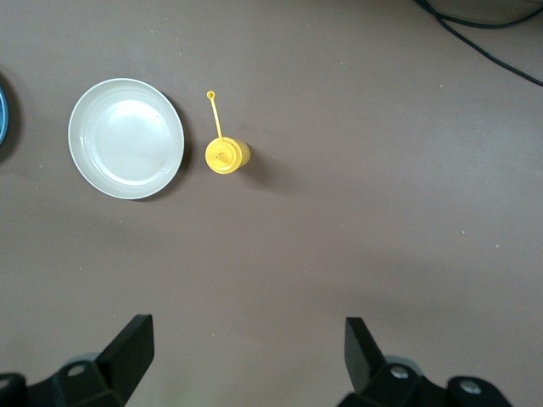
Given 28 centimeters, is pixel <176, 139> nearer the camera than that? No
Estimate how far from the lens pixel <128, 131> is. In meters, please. 0.561
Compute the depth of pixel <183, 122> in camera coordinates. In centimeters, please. 55.9
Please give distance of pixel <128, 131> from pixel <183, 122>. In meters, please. 0.097
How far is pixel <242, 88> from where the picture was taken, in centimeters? 54.6
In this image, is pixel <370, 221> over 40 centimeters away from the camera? Yes
